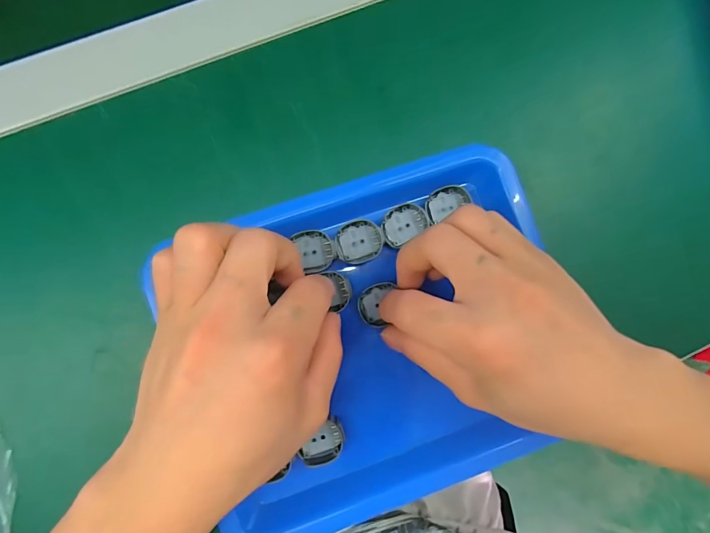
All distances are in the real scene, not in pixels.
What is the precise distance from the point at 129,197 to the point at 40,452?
0.507ft

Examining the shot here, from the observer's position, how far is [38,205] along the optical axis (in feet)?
0.768

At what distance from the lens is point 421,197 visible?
0.237 meters

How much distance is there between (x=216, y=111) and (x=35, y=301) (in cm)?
15.5

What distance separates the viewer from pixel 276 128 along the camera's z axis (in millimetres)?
250

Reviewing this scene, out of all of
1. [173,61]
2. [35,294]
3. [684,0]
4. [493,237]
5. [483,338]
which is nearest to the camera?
[483,338]

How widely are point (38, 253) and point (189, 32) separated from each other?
0.164 meters

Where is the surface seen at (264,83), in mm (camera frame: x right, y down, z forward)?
(-58, -117, 250)

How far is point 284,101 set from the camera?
0.251 meters

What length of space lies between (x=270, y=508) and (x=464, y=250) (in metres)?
0.169

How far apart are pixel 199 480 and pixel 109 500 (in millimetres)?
37

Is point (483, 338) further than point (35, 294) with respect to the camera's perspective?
No

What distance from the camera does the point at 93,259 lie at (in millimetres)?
236

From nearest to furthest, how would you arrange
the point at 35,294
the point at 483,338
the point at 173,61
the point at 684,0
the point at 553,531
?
the point at 483,338 < the point at 35,294 < the point at 173,61 < the point at 684,0 < the point at 553,531

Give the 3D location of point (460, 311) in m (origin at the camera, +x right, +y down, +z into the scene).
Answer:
(0.046, 0.020, 0.170)

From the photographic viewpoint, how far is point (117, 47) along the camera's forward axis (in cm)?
24.7

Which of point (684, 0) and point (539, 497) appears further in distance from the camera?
point (539, 497)

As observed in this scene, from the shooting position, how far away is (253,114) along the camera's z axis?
0.816 ft

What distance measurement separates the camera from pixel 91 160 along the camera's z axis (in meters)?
0.240

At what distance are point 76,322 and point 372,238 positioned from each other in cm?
18.3

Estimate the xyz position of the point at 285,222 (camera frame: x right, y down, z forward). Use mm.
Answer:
(-40, -25, 224)

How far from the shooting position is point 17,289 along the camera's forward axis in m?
0.227

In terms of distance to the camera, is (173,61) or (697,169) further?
(697,169)
